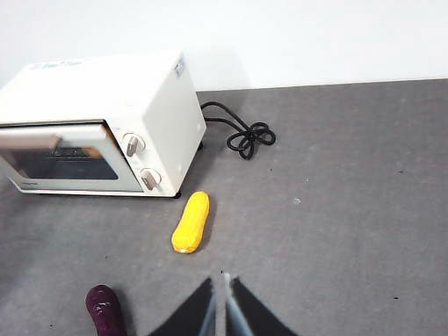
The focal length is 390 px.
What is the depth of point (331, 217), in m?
0.638
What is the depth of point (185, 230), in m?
0.636
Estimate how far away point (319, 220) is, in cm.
64.0
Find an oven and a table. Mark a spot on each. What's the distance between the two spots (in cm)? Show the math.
Oven: pixel (96, 98), depth ≈ 65.0 cm
Table: pixel (376, 194), depth ≈ 64.9 cm
Gap across the image ≈ 48.5 cm
Depth gap = 65.0 - 64.9 = 0.1 cm
Straight-line distance = sqrt(gap across the image^2 + depth gap^2) = sqrt(48.5^2 + 0.1^2) = 48.5 cm
